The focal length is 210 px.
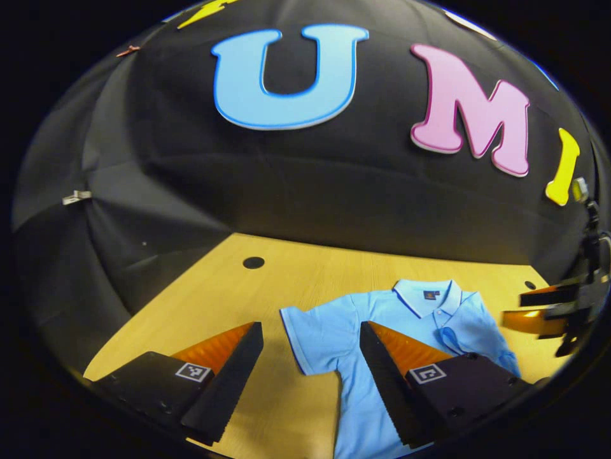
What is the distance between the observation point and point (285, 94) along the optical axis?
300mm

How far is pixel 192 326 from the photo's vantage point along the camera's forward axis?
25.9 cm

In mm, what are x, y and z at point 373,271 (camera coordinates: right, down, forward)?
(151, 105, 428)

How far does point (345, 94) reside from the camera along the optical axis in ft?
0.930

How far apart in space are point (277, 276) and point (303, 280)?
56 millimetres

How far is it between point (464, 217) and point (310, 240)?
0.391m

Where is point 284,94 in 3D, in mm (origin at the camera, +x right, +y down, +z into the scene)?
(-42, -286, 300)

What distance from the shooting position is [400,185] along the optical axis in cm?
37.4

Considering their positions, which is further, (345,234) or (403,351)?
(345,234)

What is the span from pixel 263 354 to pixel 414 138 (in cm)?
47.9

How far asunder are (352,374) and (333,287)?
19.8 cm

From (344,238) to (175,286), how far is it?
40.6 cm

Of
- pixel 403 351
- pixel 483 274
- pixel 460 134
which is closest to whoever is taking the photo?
pixel 403 351

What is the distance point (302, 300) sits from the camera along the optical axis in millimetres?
342

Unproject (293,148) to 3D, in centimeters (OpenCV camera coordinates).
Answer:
(-2.5, -17.8, 36.9)

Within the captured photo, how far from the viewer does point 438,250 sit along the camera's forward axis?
45.2 cm

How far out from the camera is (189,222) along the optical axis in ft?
1.675

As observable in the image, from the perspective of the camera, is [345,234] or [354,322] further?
[345,234]

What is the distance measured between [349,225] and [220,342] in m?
0.405

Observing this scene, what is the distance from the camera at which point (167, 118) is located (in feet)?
1.144

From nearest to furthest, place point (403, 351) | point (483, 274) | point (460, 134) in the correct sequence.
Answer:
point (403, 351) → point (460, 134) → point (483, 274)

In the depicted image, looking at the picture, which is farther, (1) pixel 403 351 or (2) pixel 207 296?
(2) pixel 207 296

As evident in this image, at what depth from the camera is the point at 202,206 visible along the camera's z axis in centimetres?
49.2
